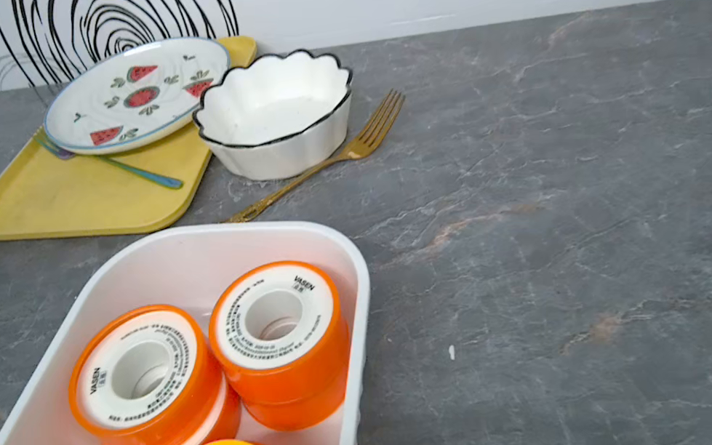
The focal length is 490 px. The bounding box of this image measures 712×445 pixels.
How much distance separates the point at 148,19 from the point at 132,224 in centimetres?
31.4

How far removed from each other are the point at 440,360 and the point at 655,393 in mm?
107

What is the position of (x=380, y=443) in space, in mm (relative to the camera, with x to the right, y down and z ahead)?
(12, 108, 246)

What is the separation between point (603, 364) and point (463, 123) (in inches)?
8.99

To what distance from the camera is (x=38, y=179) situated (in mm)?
476

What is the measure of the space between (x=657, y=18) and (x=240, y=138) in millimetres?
409

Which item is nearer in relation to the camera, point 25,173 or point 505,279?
point 505,279

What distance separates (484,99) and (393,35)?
0.182 metres

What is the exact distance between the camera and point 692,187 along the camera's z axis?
0.337 m

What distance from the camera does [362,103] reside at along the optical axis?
0.478 metres

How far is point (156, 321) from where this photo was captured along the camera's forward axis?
258 millimetres

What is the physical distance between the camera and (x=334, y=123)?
400mm

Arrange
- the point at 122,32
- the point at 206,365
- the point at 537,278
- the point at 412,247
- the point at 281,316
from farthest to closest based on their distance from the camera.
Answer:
the point at 122,32
the point at 412,247
the point at 537,278
the point at 281,316
the point at 206,365

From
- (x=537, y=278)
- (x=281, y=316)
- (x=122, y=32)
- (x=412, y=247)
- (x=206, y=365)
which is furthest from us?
(x=122, y=32)

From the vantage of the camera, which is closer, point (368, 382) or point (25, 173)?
point (368, 382)

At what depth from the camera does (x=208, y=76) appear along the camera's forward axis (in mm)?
547

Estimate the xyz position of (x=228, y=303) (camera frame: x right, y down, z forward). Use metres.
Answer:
(-0.069, 0.041, 0.258)

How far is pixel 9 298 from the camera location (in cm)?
36.8

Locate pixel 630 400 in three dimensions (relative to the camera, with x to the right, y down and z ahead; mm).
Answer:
(137, 84, 244)

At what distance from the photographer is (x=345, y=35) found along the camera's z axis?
0.591 metres

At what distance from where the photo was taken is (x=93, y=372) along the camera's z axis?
240 mm

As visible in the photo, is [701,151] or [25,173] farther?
[25,173]

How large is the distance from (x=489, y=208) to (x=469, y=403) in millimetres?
144
